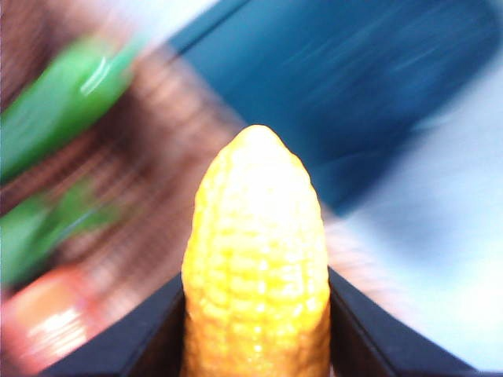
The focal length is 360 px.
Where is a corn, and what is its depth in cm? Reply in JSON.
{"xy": [255, 274], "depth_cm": 7.9}
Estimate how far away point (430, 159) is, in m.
0.26
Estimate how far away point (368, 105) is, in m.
0.26
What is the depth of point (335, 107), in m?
0.25
